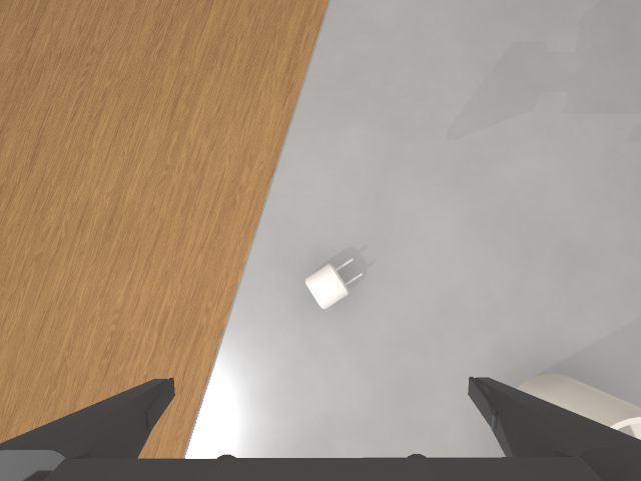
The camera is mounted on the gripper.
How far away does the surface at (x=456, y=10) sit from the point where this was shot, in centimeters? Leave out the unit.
30.0
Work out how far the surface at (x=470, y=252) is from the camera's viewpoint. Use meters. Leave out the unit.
0.281
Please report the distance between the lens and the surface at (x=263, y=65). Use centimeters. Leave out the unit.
101.9
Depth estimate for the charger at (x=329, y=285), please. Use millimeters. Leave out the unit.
258
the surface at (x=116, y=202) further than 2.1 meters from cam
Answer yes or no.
No.
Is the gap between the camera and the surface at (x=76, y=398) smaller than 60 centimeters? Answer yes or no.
No.
